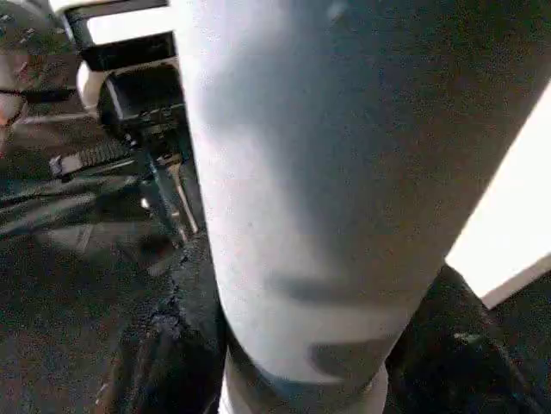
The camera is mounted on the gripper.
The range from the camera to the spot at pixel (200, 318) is 6.8 cm.
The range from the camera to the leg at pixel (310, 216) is 4.9 cm.
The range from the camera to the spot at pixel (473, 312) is 6.7 cm.
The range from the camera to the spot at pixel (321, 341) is 6.5 cm.
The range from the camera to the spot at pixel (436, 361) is 6.5 cm.
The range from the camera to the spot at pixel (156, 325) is 6.2 cm.
